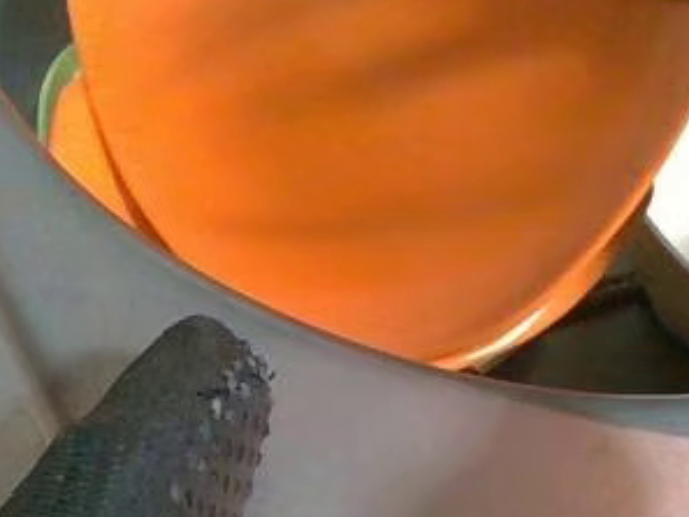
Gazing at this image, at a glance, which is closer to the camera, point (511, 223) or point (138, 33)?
point (511, 223)

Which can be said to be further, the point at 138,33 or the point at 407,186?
the point at 138,33

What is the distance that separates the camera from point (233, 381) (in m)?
0.094

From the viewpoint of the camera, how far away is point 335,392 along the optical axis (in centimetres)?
11.8

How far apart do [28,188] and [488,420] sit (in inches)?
2.87

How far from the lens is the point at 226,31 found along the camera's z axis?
1.031 ft

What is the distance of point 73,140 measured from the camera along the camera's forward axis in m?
0.319

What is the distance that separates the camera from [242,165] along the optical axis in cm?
29.2

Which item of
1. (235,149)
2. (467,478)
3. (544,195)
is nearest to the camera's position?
(467,478)

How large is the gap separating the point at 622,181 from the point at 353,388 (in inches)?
5.29

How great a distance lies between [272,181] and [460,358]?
8.8 centimetres

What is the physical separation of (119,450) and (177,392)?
0.43 inches

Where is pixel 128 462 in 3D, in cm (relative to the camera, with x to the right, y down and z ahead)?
(-1.7, 1.6, 7.5)

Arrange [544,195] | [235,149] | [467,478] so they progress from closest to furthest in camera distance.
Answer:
[467,478]
[544,195]
[235,149]

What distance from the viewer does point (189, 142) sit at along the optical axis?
11.97 inches

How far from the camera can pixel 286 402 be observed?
11.7 centimetres

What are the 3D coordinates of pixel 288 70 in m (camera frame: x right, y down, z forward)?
(-0.017, -0.058, 0.298)

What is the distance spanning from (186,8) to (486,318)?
0.524 ft

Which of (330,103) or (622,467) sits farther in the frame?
(330,103)

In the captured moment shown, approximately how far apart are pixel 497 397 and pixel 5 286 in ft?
0.212

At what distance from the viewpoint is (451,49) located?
0.893 ft

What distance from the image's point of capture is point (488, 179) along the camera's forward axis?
0.252m

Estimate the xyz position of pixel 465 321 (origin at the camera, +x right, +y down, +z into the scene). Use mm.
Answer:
(30, 16, 233)
